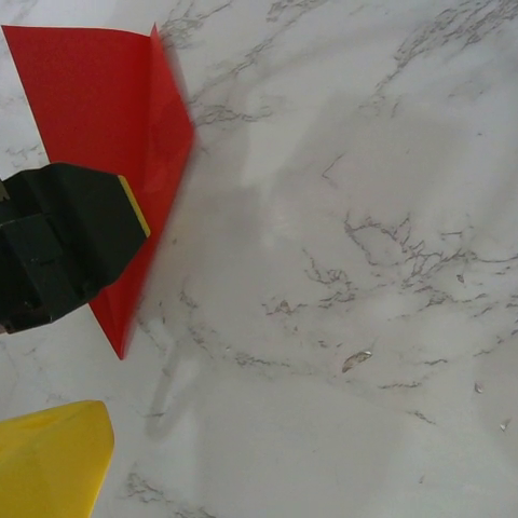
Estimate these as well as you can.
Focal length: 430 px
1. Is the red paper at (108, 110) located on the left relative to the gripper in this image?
yes
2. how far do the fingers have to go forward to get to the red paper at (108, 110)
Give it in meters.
0.204 meters forward.
